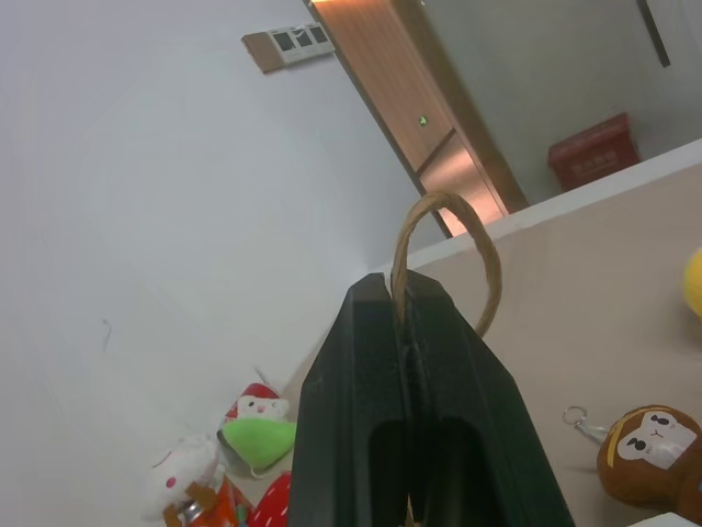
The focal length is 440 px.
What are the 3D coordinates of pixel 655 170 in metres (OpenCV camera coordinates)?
(0.422, -0.132, 0.592)

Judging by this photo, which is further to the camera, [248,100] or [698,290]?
[248,100]

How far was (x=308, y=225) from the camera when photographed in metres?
0.870

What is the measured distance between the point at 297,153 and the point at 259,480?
630mm

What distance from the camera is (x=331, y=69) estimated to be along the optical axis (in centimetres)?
110.2

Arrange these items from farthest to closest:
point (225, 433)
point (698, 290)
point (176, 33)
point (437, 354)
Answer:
point (176, 33) > point (225, 433) > point (698, 290) > point (437, 354)

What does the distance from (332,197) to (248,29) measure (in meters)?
0.399

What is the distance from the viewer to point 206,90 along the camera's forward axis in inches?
31.96

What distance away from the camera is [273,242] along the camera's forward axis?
0.808m

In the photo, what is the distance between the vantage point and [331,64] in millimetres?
1110

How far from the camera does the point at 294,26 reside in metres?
1.030

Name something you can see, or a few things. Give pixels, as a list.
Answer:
- cord handle (444,264)

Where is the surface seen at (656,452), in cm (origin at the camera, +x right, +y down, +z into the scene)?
(16.4, 10.1, 22.9)

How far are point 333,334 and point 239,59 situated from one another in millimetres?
933

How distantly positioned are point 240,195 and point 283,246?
12.1 cm

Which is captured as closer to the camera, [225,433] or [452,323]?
[452,323]

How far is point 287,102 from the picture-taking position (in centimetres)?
93.4

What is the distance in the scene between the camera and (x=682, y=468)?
21.7 centimetres
